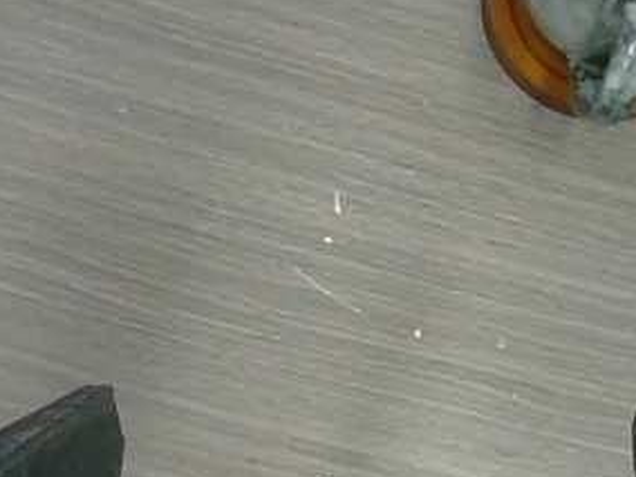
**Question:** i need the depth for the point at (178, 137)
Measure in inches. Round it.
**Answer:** 15

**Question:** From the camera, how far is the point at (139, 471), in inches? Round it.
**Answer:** 14

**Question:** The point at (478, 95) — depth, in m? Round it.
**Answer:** 0.40

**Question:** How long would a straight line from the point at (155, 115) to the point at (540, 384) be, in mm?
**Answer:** 202

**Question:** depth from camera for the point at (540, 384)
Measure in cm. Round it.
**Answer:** 37

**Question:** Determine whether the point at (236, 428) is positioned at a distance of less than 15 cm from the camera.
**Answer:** no

